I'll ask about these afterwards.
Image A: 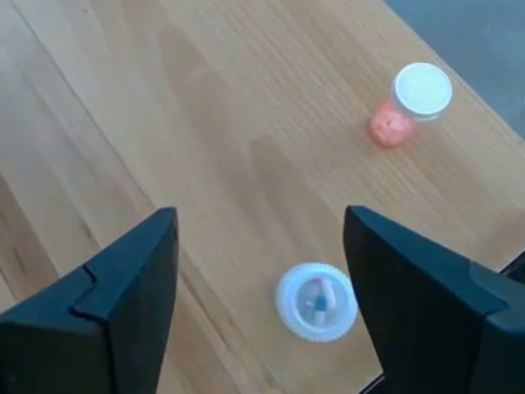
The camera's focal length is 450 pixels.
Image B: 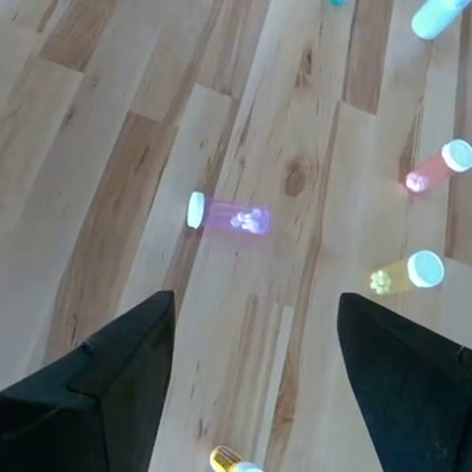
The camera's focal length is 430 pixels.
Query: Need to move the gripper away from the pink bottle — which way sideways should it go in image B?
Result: left
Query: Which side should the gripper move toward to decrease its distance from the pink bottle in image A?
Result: right
